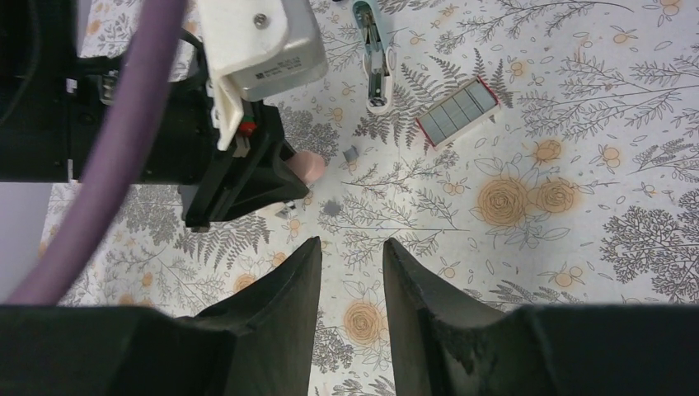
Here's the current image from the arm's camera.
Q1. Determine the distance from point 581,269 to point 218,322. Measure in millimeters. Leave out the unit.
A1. 296

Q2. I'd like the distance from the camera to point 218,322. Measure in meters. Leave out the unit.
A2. 0.065

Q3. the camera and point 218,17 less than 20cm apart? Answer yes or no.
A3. Yes.

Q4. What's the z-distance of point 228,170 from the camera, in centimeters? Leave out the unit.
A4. 20.9

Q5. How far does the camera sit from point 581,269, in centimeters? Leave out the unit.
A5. 27.7

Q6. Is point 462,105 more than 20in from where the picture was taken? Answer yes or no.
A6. No.

